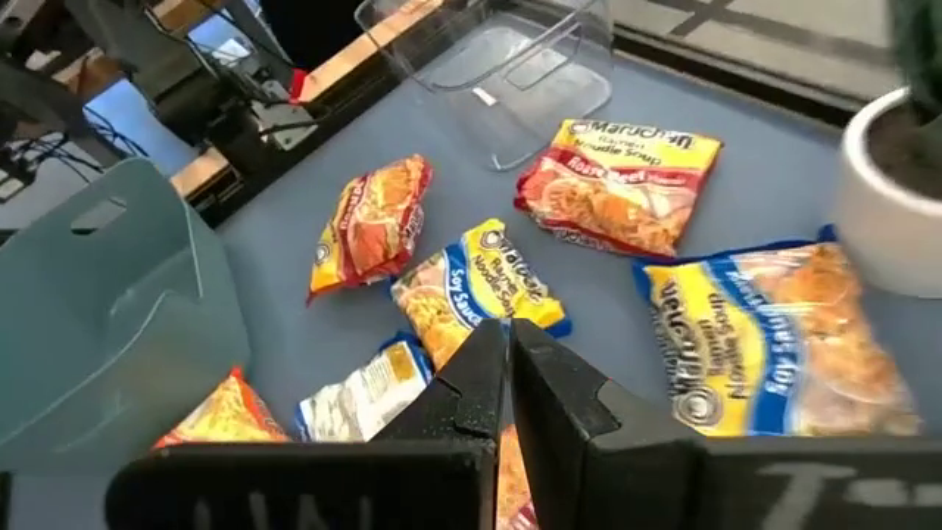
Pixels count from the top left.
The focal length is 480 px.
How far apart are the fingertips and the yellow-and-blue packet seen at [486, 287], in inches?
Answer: 9.0
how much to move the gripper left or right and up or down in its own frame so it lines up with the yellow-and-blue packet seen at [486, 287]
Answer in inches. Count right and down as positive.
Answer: (0.1, 3.2)
